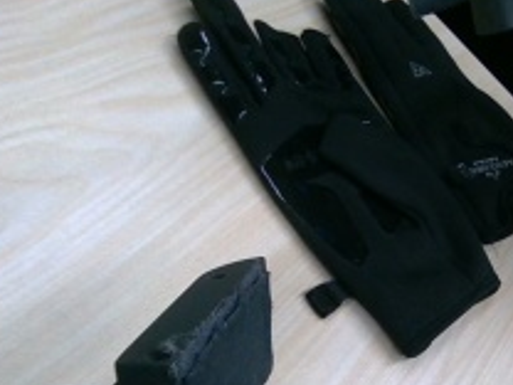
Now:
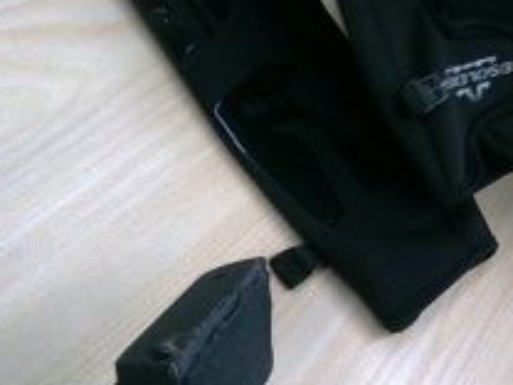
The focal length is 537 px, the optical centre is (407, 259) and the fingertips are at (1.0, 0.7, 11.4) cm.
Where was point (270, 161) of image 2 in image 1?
[306, 209]
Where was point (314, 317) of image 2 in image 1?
[342, 342]
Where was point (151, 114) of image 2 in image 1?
[210, 169]
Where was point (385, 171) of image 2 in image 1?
[403, 217]
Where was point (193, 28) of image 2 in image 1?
[245, 97]
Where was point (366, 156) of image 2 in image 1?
[386, 204]
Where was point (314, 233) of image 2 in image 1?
[342, 270]
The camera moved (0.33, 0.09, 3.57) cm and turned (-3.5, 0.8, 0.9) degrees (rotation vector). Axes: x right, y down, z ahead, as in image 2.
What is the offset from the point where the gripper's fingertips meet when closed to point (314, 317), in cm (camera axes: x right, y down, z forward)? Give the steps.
Match in image 1: (342, 342)
Lens distortion: small
With the camera's turn undone = (342, 342) rotated by (3.5, -0.8, -0.9) degrees = (336, 310)
Parallax in x = 336 - 314 = 22 px
Pixels from centre = 336 - 407 = -71 px
Depth = (focal length × move right - pixels from centre × move ahead) / parallax = (537 × 0.33 - (-71) × 3.57) / 22 = (177.21 - (-253.47)) / 22 = 430.68 / 22 = 19.6 cm
Right of the camera = (x - centre x) × depth / focal length = (314 - 407) × 19.6 / 537 = -3.4 cm
Down from the camera = (y - centre y) × depth / focal length = (317 - 259) × 19.6 / 537 = 2.1 cm
Offset = (right, down, depth) - fingertips = (-3.4, 2.1, 19.6) - (1.0, 0.7, 11.4) = (-4.4, 1.4, 8.2) cm
Between the fingers? no
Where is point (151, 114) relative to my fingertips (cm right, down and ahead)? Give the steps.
Match in image 1: (210, 169)
Lens distortion: small
With the camera's turn undone = (210, 169) rotated by (3.5, -0.8, -0.9) degrees = (197, 138)
Parallax in x = 197 - 151 = 46 px
Pixels from centre = 197 - 407 = -210 px
Depth = (focal length × move right - pixels from centre × move ahead) / parallax = (537 × 0.33 - (-210) × 3.57) / 46 = (177.21 - (-749.7)) / 46 = 926.91 / 46 = 20.2 cm
Right of the camera = (x - centre x) × depth / focal length = (151 - 407) × 20.2 / 537 = -9.6 cm
Down from the camera = (y - centre y) × depth / focal length = (114 - 259) × 20.2 / 537 = -5.5 cm
Offset = (right, down, depth) - fingertips = (-9.6, -5.5, 20.2) - (1.0, 0.7, 11.4) = (-10.6, -6.2, 8.8) cm
Between the fingers? no
